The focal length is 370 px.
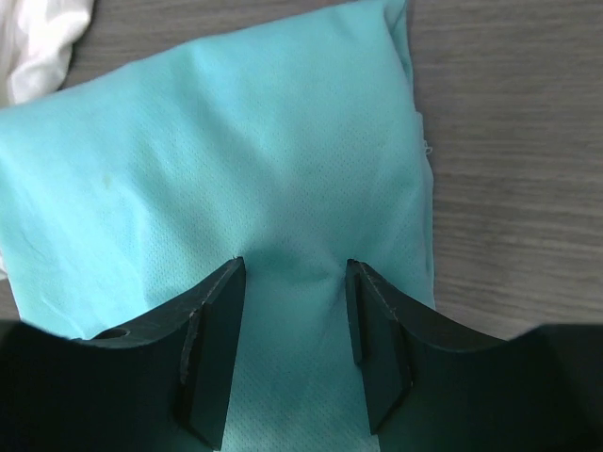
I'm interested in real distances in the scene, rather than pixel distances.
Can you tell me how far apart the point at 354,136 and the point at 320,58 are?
34 mm

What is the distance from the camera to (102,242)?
0.16m

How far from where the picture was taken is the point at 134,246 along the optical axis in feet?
0.52

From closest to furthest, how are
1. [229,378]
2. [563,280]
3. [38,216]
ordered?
[229,378], [563,280], [38,216]

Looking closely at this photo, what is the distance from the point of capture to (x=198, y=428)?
85mm

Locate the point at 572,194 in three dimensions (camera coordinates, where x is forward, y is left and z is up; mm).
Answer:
(140, -103, 12)

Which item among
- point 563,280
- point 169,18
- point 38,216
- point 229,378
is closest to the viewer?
point 229,378

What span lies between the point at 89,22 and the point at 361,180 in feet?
0.62

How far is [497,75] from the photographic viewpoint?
5.80 inches

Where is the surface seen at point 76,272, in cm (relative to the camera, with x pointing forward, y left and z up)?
(17.3, 10.7, -2.2)

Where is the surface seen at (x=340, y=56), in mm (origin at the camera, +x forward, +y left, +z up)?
(147, -15, 68)

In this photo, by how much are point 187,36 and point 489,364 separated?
0.681 feet

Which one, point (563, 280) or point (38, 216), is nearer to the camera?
point (563, 280)

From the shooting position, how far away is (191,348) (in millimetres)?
79

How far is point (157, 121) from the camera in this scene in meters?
0.15

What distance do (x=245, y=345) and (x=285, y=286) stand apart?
0.085ft

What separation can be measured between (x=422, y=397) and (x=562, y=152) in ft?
0.41

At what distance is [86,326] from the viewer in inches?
6.86

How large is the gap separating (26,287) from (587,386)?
0.22 m

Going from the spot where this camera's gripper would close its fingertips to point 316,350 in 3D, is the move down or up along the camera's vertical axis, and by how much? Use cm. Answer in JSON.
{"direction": "down", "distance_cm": 2.8}

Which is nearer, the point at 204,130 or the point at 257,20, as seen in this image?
the point at 204,130

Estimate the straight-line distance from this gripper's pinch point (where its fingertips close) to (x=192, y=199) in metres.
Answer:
0.05

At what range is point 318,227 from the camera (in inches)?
5.65

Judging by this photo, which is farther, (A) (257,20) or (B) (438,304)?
(A) (257,20)

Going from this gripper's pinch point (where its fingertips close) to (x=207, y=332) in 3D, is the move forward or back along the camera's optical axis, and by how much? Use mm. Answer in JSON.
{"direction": "back", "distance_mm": 58}

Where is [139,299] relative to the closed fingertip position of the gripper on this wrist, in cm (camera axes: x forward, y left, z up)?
(0.9, 6.7, -1.4)

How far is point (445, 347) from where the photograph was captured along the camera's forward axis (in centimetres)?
6.2
